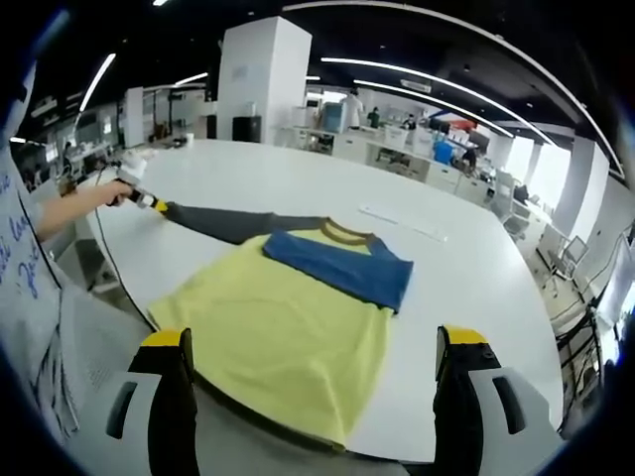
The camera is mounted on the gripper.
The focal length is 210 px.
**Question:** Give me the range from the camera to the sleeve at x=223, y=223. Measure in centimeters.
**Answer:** 48.6

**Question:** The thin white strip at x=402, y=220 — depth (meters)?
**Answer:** 0.612

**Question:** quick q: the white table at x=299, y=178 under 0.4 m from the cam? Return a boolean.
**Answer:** False

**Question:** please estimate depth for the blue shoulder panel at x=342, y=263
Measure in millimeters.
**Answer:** 415

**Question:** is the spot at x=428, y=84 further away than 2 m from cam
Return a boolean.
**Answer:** True

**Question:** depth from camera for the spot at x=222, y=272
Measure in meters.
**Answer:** 0.347

